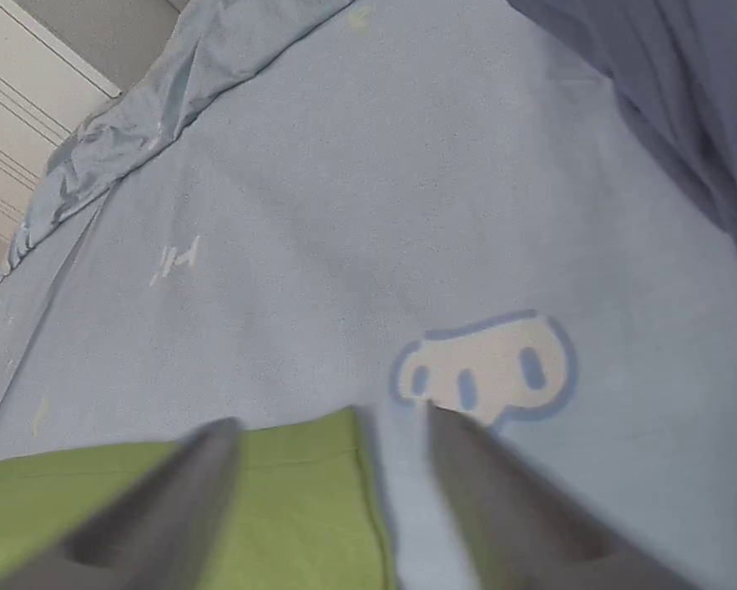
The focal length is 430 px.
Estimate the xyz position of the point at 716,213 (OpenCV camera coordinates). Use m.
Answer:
(0.088, -0.016, 0.092)

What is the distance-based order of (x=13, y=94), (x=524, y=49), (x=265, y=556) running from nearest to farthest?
(x=265, y=556), (x=524, y=49), (x=13, y=94)

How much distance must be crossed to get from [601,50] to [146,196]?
1.391ft

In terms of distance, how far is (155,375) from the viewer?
0.23m

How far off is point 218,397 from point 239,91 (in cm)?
31.8

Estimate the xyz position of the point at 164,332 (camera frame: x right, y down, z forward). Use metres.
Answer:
(-0.119, 0.025, 0.242)

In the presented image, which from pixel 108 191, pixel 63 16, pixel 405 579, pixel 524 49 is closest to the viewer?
pixel 405 579

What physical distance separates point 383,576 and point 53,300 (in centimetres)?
52.4

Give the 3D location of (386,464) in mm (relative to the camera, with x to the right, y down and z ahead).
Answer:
(6, 50, 128)

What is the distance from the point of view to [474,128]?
0.17m

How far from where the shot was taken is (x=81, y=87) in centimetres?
101.4

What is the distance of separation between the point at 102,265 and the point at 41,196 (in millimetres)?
549

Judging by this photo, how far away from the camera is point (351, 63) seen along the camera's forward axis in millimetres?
259

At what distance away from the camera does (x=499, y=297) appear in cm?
12.9

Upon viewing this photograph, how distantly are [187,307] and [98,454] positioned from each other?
10.5cm

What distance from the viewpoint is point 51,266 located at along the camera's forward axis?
57.1 cm

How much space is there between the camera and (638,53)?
89 millimetres

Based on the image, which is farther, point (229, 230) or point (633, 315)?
point (229, 230)

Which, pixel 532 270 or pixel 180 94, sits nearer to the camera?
pixel 532 270

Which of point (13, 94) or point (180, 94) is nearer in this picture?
point (180, 94)

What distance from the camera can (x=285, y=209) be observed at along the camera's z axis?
0.735 feet

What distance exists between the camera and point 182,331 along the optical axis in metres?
0.23

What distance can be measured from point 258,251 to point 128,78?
1204 mm
